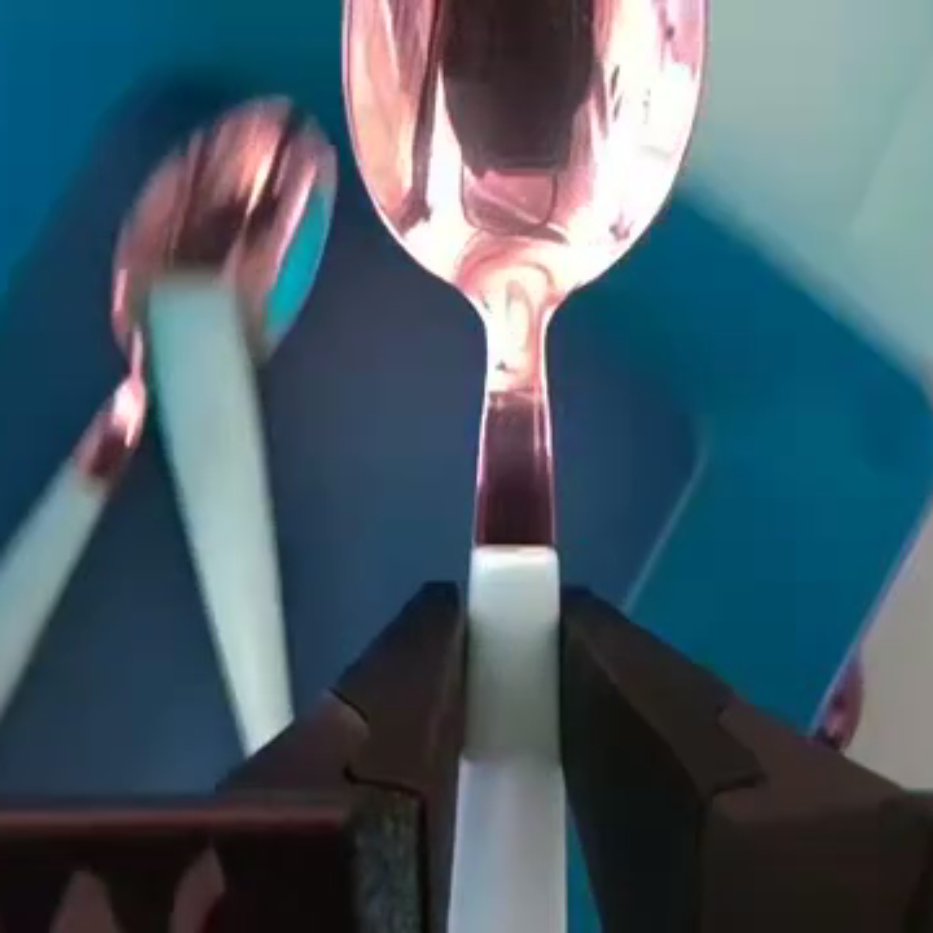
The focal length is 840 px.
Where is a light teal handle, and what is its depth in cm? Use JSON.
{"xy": [206, 405], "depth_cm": 17.7}
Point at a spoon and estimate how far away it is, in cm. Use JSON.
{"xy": [263, 231], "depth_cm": 17.5}
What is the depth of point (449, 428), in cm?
20.5
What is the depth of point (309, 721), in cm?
6.9
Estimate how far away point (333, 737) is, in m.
0.07
